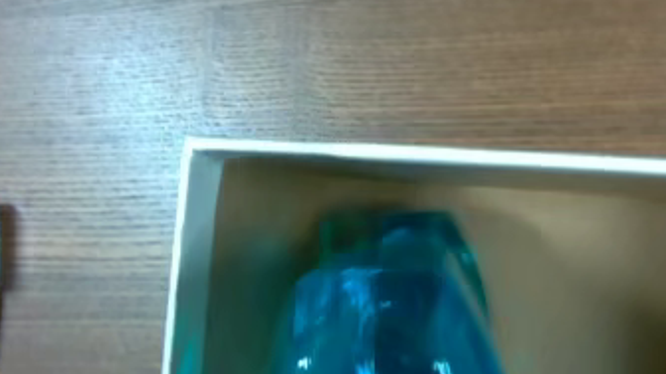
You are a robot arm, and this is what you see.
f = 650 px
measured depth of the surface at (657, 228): 0.198 m
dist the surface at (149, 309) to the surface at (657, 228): 0.184 m
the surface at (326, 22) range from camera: 0.235 m
